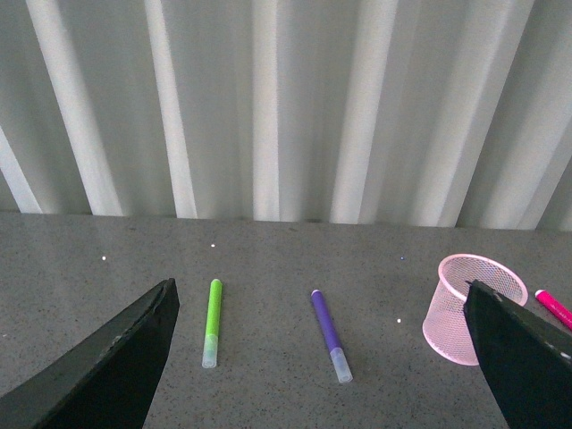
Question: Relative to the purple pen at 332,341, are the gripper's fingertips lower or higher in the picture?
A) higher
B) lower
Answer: A

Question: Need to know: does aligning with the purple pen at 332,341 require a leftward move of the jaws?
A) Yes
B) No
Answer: B

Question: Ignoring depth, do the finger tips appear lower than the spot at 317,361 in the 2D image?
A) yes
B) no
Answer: B

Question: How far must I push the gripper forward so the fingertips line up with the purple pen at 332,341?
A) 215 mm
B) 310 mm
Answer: A

